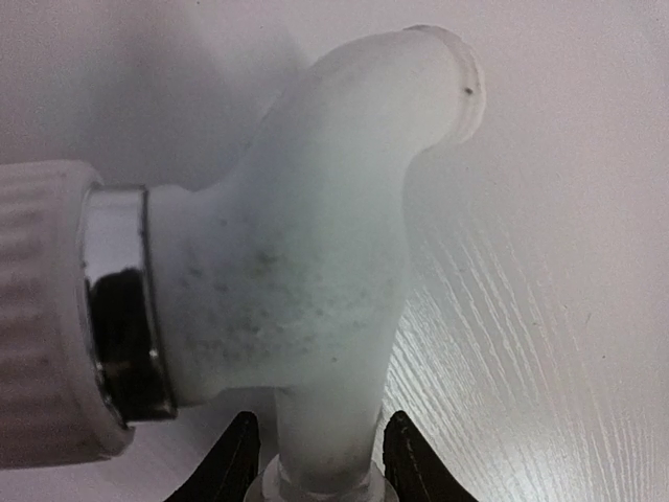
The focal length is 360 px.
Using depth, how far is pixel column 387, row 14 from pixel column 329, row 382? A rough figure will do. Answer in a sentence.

The distance of pixel column 387, row 14 from pixel column 329, row 382 is about 4 in.

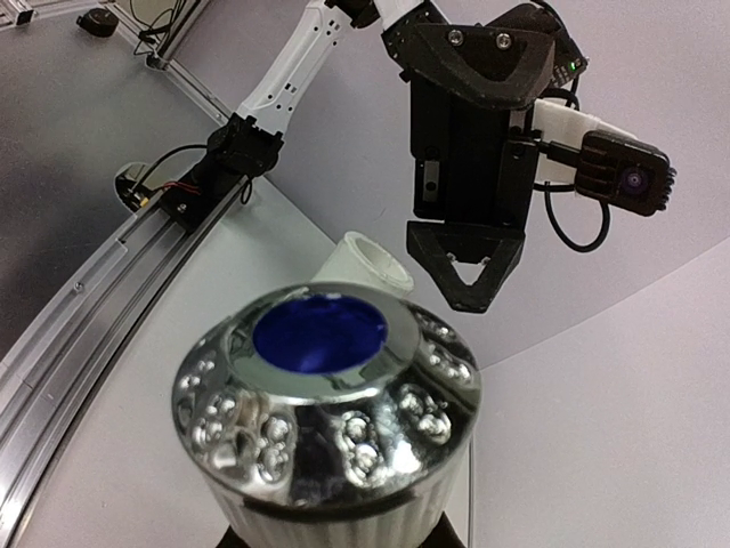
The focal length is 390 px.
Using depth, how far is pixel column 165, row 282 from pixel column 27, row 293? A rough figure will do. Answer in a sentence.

The distance of pixel column 165, row 282 from pixel column 27, row 293 is about 7 in.

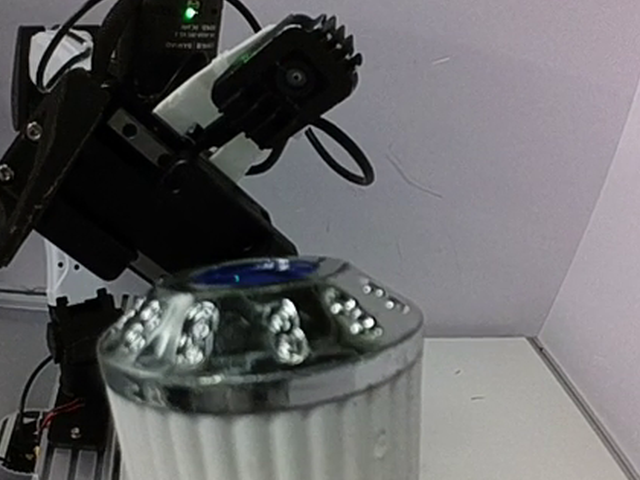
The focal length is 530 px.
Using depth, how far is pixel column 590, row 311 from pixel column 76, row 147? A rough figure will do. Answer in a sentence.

The distance of pixel column 590, row 311 from pixel column 76, row 147 is about 37 in.

